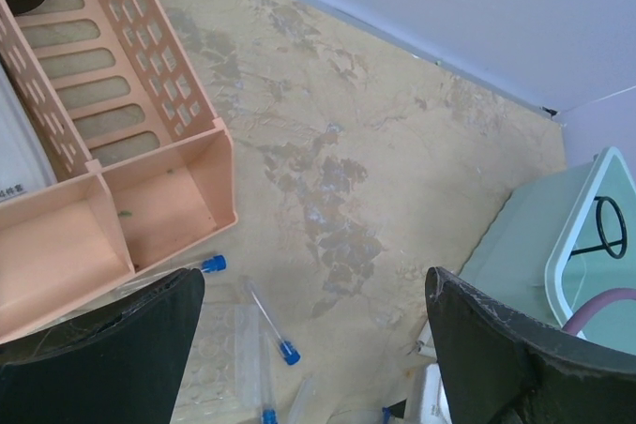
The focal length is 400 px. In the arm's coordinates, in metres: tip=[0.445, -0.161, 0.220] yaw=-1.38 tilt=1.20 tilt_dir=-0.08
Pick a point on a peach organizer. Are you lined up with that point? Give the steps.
Peach organizer: at (27, 257)
Where the gripper would land if lowered straight down: (168, 302)
Gap right in the image ≈ -0.092 m
Gap up in the image ≈ 0.021 m
Image right, in the arm's axes = (cos(yaw), sin(yaw)) = (cos(-1.38), sin(-1.38)) = (0.190, -0.982)
Image up, in the arm's axes = (-sin(yaw), cos(yaw)) = (0.982, 0.190)
Move = gap right × image right + gap up × image up = -0.092 × (0.190, -0.982) + 0.021 × (0.982, 0.190) = (0.003, 0.094) m
Target = tip + move = (0.445, -0.161) + (0.003, 0.094) = (0.448, -0.067) m
Length of the move = √(0.003² + 0.094²) = 0.094 m
Lined up (within 0.02 m)? 0.094 ≥ 0.02, so no
